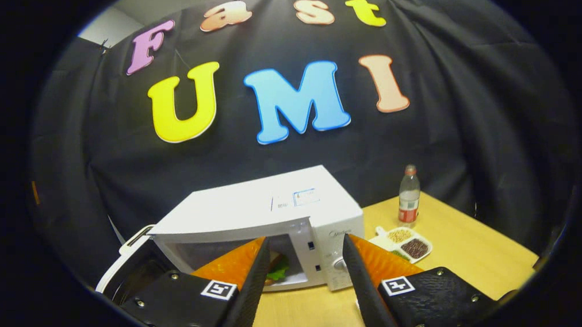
What's farther from the viewpoint: the bottle at (409, 195) or point (173, 241)?
bottle at (409, 195)
In this picture, how far from the camera is point (386, 58)? Use inches. Just the number.
23.4
Seen from the camera, which is farther off, point (175, 46) or the snack tray at (404, 243)?
point (175, 46)
How far off is point (367, 164) from whoever took this picture? Use inches. Just the number.
25.8
Is the camera more than 54 in away from point (244, 103)?
No.
Which is nearest the camera out of point (239, 140) and point (328, 252)?
point (328, 252)
distance from the snack tray at (404, 243) to the bottle at (409, 195)? Use inches. Just the number.
6.0
